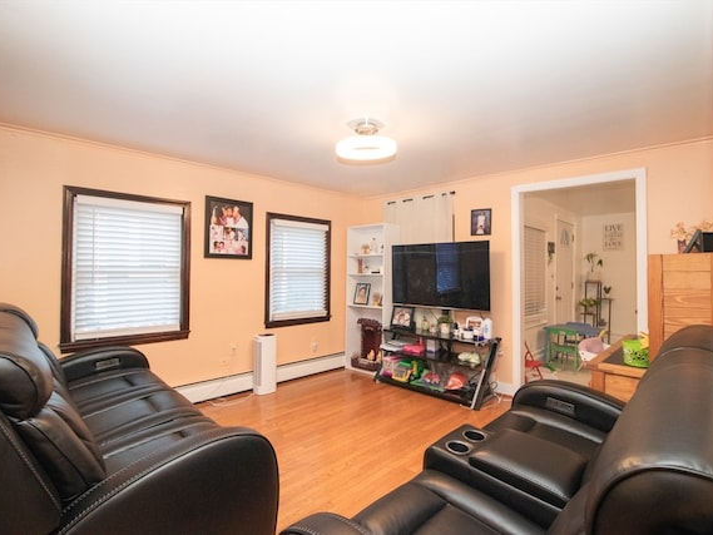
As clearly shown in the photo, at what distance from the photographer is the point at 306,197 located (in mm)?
4521

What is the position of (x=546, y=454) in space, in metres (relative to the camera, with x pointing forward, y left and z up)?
(1.34, -0.70, -0.69)

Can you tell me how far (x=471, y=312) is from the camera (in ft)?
13.2

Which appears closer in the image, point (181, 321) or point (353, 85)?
point (353, 85)

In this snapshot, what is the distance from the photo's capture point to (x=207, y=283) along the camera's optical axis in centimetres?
370

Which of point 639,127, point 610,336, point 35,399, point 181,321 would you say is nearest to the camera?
point 35,399

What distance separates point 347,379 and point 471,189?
2597 millimetres

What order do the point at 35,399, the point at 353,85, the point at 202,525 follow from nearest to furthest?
the point at 35,399
the point at 202,525
the point at 353,85

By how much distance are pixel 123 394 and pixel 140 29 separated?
187 centimetres

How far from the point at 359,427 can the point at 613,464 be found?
9.13 ft

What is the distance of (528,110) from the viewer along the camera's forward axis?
231 centimetres

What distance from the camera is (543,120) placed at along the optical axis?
8.08ft

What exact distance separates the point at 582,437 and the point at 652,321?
0.66 m

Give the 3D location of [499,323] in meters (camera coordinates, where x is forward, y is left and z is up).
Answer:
(3.82, -1.49, -0.59)

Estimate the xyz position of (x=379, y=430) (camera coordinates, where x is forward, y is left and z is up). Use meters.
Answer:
(2.99, -0.19, -1.31)

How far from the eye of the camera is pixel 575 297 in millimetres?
6092

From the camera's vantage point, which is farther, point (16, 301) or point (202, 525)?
point (16, 301)

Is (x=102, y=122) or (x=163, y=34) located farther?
(x=102, y=122)

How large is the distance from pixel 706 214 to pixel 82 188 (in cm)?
479

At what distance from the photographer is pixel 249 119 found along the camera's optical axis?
2.53m

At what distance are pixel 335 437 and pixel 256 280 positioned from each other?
75.2 inches

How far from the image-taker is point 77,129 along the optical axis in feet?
9.17

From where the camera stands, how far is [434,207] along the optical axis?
168 inches
